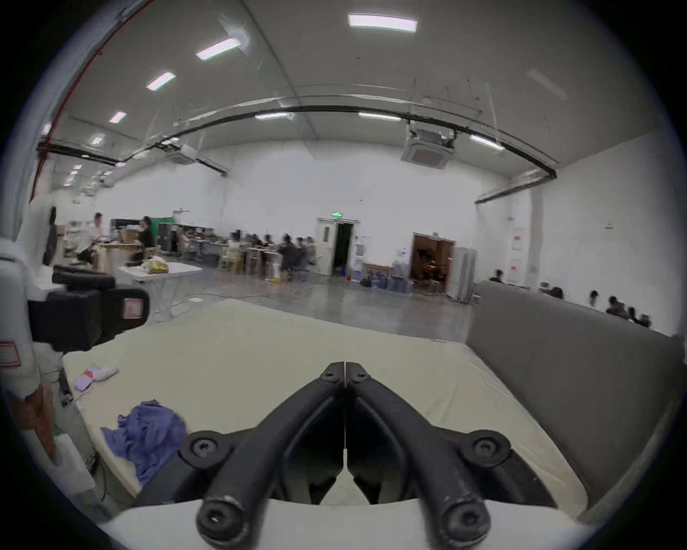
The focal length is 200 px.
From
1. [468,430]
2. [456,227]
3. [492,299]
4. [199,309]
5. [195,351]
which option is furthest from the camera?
[456,227]

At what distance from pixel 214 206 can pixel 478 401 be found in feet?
27.692

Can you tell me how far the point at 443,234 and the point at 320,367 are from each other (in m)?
6.146

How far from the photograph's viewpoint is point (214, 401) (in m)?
0.501

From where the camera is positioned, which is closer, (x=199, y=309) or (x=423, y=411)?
(x=423, y=411)

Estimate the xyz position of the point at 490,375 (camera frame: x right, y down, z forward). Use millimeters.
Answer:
(811, 550, 844)

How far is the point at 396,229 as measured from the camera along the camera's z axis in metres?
5.954

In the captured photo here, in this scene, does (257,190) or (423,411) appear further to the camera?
(257,190)

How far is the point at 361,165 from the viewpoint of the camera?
5769 millimetres

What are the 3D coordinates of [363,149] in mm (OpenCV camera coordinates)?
(619, -4012, 5672)

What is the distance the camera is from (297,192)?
19.938ft

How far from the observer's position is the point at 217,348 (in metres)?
0.816

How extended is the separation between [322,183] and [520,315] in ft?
20.634

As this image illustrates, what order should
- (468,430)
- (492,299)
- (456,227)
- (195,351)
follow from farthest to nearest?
(456,227)
(492,299)
(195,351)
(468,430)

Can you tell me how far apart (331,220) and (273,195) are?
2.179m

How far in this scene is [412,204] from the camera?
5789mm

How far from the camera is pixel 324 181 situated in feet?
19.526

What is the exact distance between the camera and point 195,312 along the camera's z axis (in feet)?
3.683

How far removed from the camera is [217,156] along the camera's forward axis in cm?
595.9

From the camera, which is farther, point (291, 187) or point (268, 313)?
point (291, 187)

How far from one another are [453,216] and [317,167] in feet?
15.093

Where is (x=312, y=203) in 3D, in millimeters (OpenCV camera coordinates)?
(-973, -2246, 6085)

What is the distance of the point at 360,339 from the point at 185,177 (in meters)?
9.101
